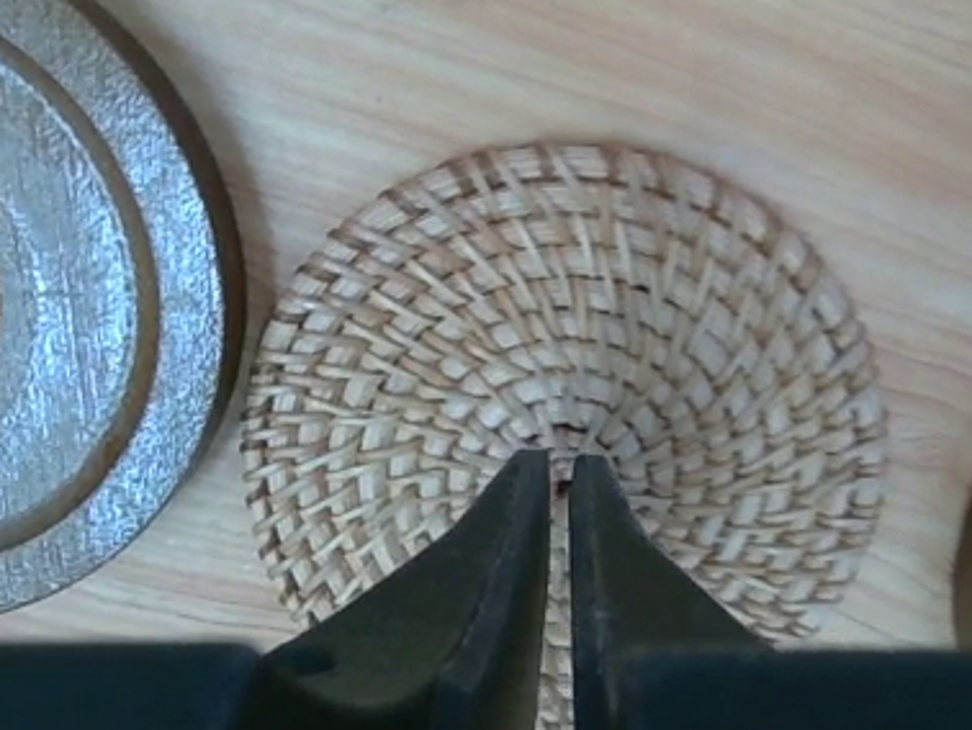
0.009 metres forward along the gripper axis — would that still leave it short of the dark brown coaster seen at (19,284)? Yes.
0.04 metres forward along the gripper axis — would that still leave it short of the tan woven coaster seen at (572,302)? No.
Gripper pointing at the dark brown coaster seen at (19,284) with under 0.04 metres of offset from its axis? No.
